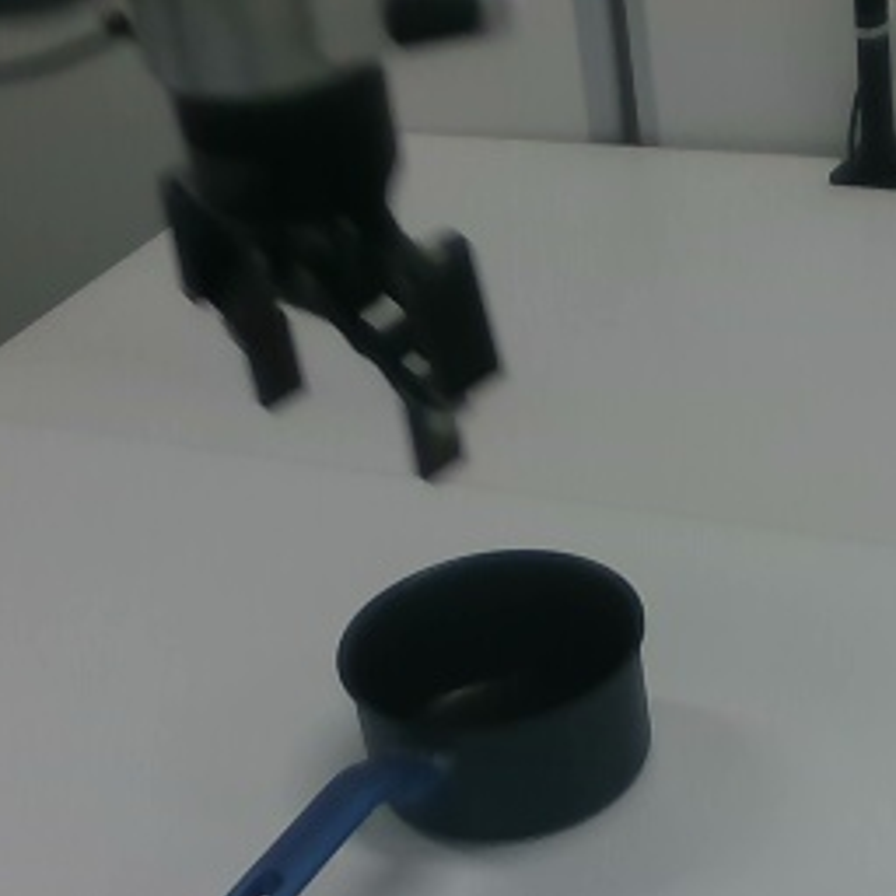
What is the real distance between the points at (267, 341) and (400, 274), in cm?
12.5
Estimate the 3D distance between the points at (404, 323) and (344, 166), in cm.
6.8
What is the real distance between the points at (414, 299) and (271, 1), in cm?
11.3
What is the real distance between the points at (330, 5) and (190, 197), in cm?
14.3
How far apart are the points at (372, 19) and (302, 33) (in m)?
0.023
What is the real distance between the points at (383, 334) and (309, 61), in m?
0.111
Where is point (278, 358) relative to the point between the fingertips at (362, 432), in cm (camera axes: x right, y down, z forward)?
-3.5, -3.0, 1.1
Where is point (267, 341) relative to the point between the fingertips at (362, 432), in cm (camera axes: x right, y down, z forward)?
-3.8, -3.6, 0.3
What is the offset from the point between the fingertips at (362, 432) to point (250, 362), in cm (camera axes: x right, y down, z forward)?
-4.5, -2.8, 0.4
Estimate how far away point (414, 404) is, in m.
0.780
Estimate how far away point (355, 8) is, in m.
0.690
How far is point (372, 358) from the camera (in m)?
0.775
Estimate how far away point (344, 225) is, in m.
0.748
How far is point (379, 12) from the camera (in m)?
0.694
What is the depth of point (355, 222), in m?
0.745
